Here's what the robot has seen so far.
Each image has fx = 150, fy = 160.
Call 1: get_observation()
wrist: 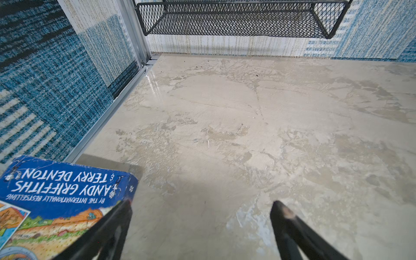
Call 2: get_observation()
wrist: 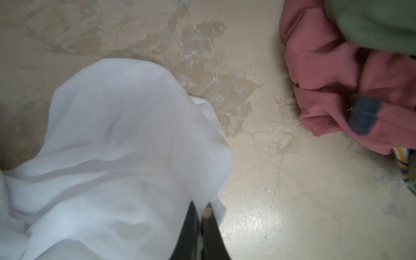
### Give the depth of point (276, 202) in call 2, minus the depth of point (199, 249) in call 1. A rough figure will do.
40 mm

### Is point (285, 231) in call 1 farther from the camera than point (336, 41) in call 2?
no

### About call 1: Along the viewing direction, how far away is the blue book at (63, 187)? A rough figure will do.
157 mm

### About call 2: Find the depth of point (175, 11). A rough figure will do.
195 mm

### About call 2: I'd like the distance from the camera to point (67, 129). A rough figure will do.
171 mm

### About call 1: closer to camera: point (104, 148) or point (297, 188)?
point (297, 188)

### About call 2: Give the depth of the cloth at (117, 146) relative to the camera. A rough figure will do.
173 mm

